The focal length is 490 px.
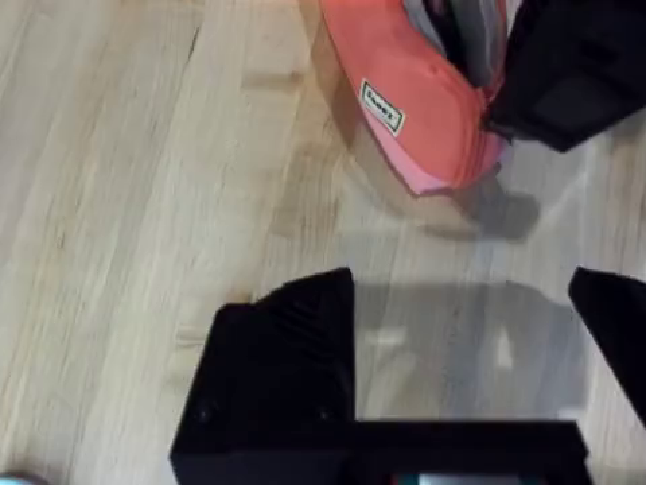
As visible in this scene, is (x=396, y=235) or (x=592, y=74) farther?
(x=396, y=235)

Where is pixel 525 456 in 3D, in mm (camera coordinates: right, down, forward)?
(41, 44, 97)

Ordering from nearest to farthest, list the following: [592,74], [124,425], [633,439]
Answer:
[592,74]
[633,439]
[124,425]

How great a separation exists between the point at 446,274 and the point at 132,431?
0.776ft

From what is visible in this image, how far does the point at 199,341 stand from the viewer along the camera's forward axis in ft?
1.12

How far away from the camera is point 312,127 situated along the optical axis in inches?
14.14

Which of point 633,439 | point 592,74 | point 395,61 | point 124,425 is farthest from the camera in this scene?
point 124,425

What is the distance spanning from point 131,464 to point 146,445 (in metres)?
0.01

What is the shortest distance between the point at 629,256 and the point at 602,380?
8.4cm

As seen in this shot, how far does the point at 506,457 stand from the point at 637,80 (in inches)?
4.62

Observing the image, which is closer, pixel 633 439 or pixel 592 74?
pixel 592 74

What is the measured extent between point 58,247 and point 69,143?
7.9 centimetres

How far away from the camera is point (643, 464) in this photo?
0.963ft

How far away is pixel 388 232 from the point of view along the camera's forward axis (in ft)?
1.11

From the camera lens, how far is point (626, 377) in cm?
16.4

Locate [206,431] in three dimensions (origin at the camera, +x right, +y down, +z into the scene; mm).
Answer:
(-28, 46, 120)

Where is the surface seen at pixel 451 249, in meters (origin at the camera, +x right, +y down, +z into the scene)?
(0.088, 0.005, 0.331)

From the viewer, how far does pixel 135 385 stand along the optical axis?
341mm

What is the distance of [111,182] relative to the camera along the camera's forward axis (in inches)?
14.58

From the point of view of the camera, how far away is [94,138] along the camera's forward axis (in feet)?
1.24

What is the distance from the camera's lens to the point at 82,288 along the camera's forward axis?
358 mm

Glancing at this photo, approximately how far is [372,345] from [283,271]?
79 mm

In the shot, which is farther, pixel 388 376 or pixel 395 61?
pixel 388 376
